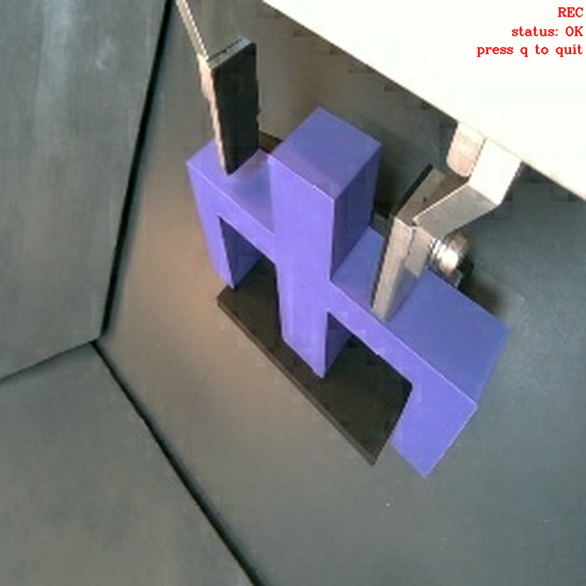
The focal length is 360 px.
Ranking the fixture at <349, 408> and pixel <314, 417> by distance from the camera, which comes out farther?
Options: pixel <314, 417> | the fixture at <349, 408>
pixel <314, 417>

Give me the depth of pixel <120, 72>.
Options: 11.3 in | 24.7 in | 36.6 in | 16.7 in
11.3 in

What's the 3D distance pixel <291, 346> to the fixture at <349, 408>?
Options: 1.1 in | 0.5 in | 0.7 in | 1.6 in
1.6 in

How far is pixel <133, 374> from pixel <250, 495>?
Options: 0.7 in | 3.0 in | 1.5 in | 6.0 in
6.0 in

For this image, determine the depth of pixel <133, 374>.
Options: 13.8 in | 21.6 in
13.8 in

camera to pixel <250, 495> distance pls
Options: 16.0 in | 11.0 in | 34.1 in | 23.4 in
11.0 in

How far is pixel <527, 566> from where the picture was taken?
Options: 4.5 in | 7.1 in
7.1 in

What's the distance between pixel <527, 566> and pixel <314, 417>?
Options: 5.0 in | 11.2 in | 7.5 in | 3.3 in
5.0 in

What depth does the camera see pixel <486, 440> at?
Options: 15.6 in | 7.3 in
7.3 in

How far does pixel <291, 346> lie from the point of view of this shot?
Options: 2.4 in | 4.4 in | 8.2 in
8.2 in

